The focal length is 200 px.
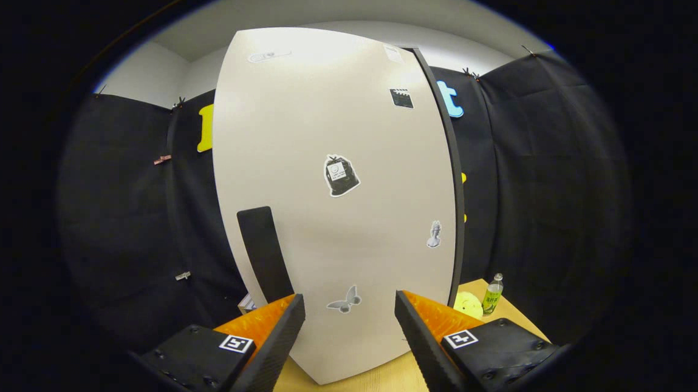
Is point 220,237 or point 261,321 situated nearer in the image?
point 261,321

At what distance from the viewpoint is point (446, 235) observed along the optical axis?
28.0 centimetres

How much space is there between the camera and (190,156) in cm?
69.0

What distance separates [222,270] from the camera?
70.6 centimetres

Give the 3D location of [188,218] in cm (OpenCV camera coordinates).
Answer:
(-73.5, 9.7, 69.1)

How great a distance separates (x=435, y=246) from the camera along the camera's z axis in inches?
10.88

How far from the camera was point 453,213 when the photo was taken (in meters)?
0.282

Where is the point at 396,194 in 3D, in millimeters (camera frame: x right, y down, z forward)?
(62, -3, 257)

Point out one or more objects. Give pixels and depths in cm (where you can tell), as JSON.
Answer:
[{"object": "bottle", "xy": [492, 294], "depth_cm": 40.8}, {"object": "closed shoe cabinet door", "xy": [330, 228]}]

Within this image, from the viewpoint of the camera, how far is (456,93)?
767 millimetres

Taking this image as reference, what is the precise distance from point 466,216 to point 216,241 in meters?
1.132

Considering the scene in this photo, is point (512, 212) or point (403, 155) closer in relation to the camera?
point (403, 155)

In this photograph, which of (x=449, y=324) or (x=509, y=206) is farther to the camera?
(x=509, y=206)

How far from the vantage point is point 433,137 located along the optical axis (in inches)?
10.58

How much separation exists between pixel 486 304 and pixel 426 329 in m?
0.605

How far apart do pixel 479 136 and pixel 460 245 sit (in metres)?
0.793

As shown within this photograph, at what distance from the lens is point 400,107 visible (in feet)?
0.838

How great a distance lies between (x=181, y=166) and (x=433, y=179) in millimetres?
1002
